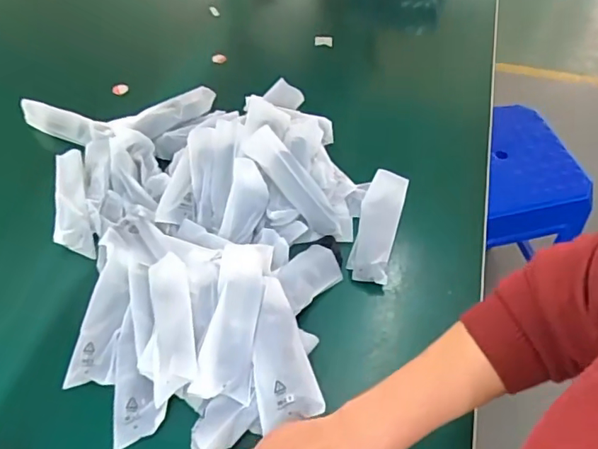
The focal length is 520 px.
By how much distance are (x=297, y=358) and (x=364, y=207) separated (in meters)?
0.23

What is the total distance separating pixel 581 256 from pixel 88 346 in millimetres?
469

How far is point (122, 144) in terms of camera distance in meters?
0.71

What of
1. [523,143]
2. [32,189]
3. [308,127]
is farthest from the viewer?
[523,143]

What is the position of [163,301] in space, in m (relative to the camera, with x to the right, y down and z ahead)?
(-0.140, 0.079, 0.545)

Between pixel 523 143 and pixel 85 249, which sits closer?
pixel 85 249

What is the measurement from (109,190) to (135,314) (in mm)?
192

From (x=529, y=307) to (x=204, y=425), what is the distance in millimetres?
304

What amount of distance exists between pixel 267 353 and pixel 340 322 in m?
0.10

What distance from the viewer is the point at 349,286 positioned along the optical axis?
62.2cm

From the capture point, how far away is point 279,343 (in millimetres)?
517

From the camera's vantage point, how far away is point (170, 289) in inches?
21.90

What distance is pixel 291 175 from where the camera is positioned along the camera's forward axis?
615 mm

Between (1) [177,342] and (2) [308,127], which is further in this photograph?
(2) [308,127]

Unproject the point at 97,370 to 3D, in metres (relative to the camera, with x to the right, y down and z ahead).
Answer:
(-0.205, 0.149, 0.542)

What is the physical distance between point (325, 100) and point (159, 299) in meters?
1.07

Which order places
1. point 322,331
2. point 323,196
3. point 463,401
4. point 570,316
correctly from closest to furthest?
point 570,316 → point 463,401 → point 322,331 → point 323,196

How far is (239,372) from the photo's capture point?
0.49 meters

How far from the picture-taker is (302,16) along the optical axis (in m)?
1.20

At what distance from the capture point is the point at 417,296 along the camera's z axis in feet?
2.00

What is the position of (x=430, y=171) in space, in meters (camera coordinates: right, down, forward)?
(0.426, -0.173, 1.656)

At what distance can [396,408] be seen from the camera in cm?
40.2

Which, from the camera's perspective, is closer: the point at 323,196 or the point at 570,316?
the point at 570,316
